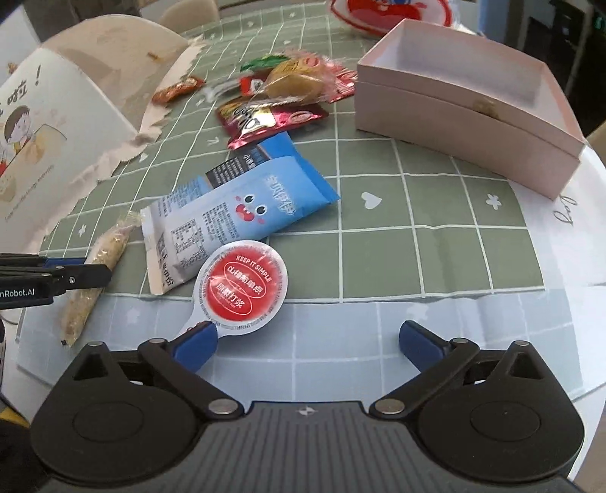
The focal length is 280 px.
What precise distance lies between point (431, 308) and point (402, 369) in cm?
4.1

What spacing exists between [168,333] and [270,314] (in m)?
0.081

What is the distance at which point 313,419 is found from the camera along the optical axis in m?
0.052

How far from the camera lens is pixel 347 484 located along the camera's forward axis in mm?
35

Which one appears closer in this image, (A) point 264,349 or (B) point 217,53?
(A) point 264,349

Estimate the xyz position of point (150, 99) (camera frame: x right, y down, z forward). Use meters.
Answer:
(-0.249, -0.247, 0.348)

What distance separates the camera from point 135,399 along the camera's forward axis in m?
0.052

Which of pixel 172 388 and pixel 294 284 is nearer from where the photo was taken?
pixel 172 388

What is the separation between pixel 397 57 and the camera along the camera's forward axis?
27.8cm

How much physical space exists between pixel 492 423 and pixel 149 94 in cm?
51.7

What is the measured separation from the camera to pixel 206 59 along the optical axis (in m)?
0.421

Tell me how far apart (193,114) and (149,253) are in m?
0.209

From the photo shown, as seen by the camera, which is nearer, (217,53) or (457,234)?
(457,234)

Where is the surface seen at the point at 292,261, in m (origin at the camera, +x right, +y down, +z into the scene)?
(-0.010, 0.004, 0.188)

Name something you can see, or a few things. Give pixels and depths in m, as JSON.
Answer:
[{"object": "green grid-patterned tablecloth", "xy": [378, 234], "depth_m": 0.187}]

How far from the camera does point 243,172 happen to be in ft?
0.688

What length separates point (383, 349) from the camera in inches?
6.03

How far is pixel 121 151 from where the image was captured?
29.0 cm
